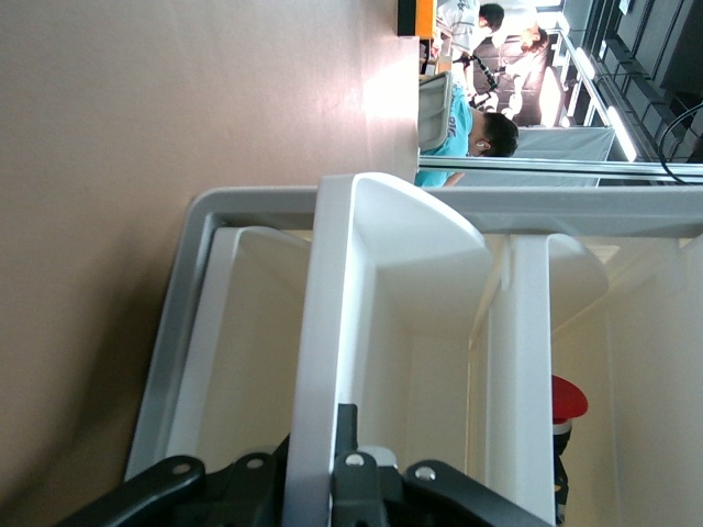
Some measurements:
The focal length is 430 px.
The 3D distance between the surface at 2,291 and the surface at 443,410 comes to 244 mm.
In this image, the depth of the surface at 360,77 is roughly 517 mm.
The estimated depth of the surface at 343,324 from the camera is 126 mm.
